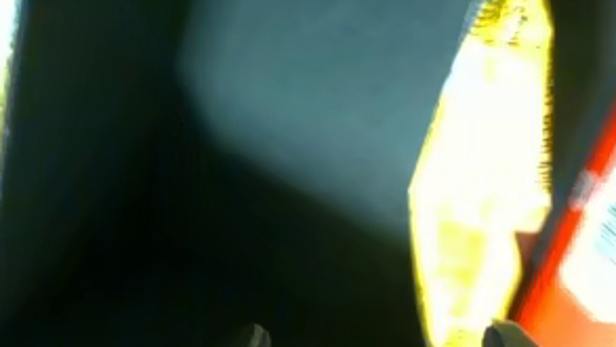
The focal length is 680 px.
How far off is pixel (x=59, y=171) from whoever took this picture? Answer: 17.8 centimeters.
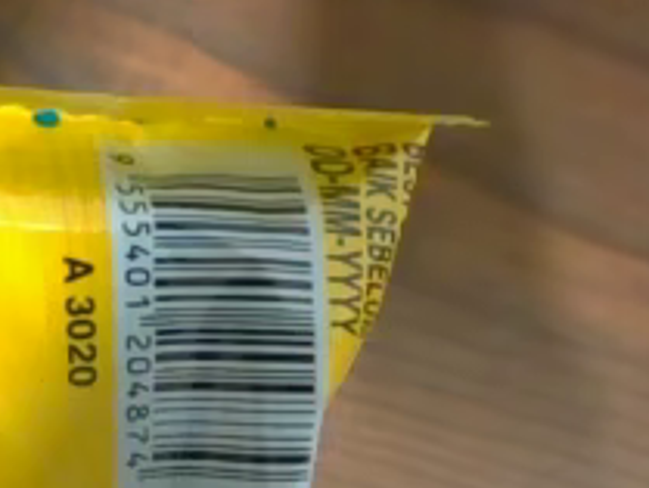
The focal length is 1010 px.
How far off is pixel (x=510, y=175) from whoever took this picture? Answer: 18.8 centimeters.
